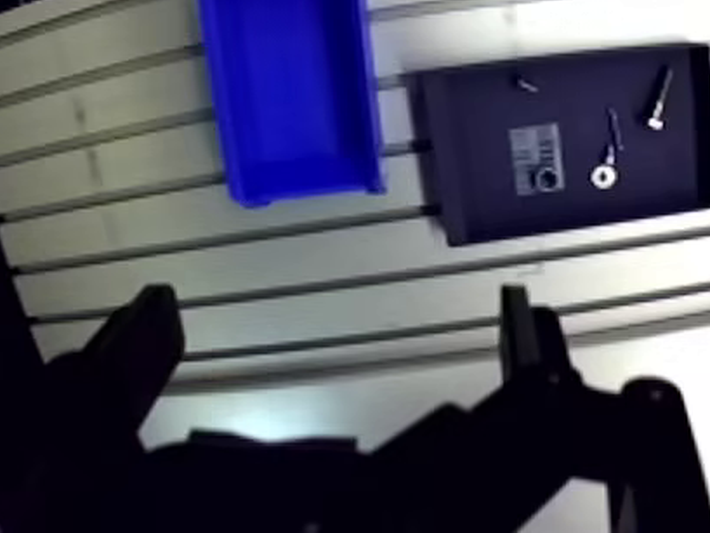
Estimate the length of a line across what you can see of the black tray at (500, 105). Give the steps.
Physical size ≈ 12.9 cm
Opposite edges: (561, 56), (586, 224)
Size in the image = √((586 − 561)² + (224 − 56)²) = 170 px
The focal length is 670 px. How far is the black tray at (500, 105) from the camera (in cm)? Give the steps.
Distance = focal length × physical size ÷ size in the image = 670 × 12.9 ÷ 170 = 50.8 cm
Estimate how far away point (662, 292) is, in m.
0.541
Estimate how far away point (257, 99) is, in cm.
47.1
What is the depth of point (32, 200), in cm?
48.8
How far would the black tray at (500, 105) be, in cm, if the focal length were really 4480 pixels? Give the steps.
Distance = focal length × physical size ÷ size in the image = 4480 × 12.9 ÷ 170 = 340.0 cm
